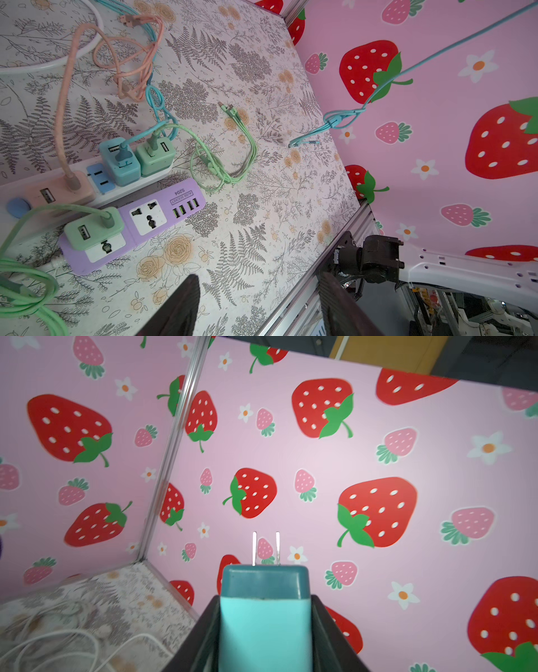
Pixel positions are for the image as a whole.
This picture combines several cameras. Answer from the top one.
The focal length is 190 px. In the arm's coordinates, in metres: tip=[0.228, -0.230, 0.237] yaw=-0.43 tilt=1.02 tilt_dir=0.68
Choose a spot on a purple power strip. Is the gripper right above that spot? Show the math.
Purple power strip: at (163, 209)
Spot straight below the gripper: (162, 272)
Offset right in the image ≈ -0.019 m
Offset up in the image ≈ 0.075 m
Image right, in the arm's axes = (cos(yaw), sin(yaw)) = (cos(-0.43), sin(-0.43)) = (0.909, -0.417)
Image up, in the arm's axes = (-sin(yaw), cos(yaw)) = (0.417, 0.909)
Move = offset right × image right + offset up × image up = -0.019 × (0.909, -0.417) + 0.075 × (0.417, 0.909) = (0.014, 0.076) m
New position = tip + move = (0.228, -0.230) + (0.014, 0.076) = (0.242, -0.154) m
Length of the move = √(0.014² + 0.076²) = 0.077 m
Lined up (within 0.02 m)? 0.077 ≥ 0.02, so no
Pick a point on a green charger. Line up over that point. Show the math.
Green charger: at (93, 229)
Spot straight below the gripper: (162, 272)
Offset right in the image ≈ -0.081 m
Offset up in the image ≈ 0.039 m
Image right, in the arm's axes = (cos(yaw), sin(yaw)) = (cos(-0.43), sin(-0.43)) = (0.909, -0.417)
Image up, in the arm's axes = (-sin(yaw), cos(yaw)) = (0.417, 0.909)
Move = offset right × image right + offset up × image up = -0.081 × (0.909, -0.417) + 0.039 × (0.417, 0.909) = (-0.057, 0.069) m
New position = tip + move = (0.228, -0.230) + (-0.057, 0.069) = (0.171, -0.161) m
Length of the move = √((-0.057)² + 0.069²) = 0.089 m
Already lined up (within 0.02 m)? 0.089 ≥ 0.02, so no
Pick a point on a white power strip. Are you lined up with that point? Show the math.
White power strip: at (96, 174)
Spot straight below the gripper: (162, 272)
Offset right in the image ≈ -0.098 m
Offset up in the image ≈ 0.103 m
Image right, in the arm's axes = (cos(yaw), sin(yaw)) = (cos(-0.43), sin(-0.43)) = (0.909, -0.417)
Image up, in the arm's axes = (-sin(yaw), cos(yaw)) = (0.417, 0.909)
Move = offset right × image right + offset up × image up = -0.098 × (0.909, -0.417) + 0.103 × (0.417, 0.909) = (-0.046, 0.134) m
New position = tip + move = (0.228, -0.230) + (-0.046, 0.134) = (0.182, -0.096) m
Length of the move = √((-0.046)² + 0.134²) = 0.142 m
Lined up (within 0.02 m)? 0.142 ≥ 0.02, so no
